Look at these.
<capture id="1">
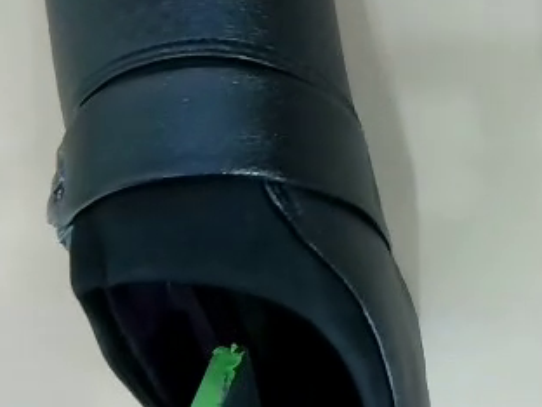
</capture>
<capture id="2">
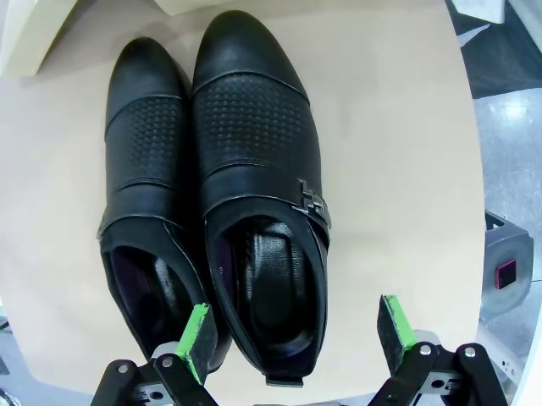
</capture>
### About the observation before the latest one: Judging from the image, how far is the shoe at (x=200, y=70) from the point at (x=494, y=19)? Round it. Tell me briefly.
Best guess: 4 inches.

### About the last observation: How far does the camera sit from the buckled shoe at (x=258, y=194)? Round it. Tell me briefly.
Estimated at 6 inches.

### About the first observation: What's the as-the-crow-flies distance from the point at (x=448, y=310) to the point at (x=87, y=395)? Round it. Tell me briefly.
Best guess: 7 inches.

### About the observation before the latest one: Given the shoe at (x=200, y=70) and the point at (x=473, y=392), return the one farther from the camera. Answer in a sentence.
The point at (x=473, y=392) sits farther back.

